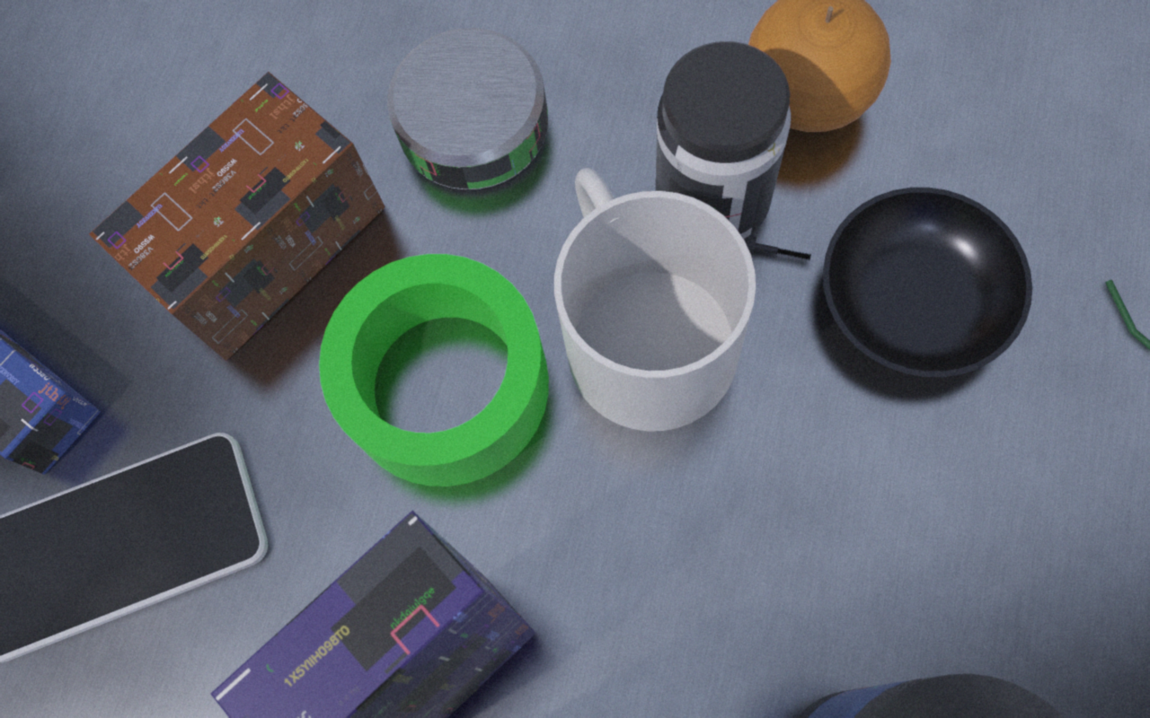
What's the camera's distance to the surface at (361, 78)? It's 25.1in away.
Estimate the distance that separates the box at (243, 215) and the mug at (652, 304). 8.3in
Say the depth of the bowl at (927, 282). 22.6in or so.
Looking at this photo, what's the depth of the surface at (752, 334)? The surface at (752, 334) sits about 22.7in away.
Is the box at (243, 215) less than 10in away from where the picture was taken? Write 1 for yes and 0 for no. 0
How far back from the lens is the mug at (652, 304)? It's roughly 22.8in from the lens.
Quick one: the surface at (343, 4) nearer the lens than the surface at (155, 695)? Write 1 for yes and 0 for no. 0
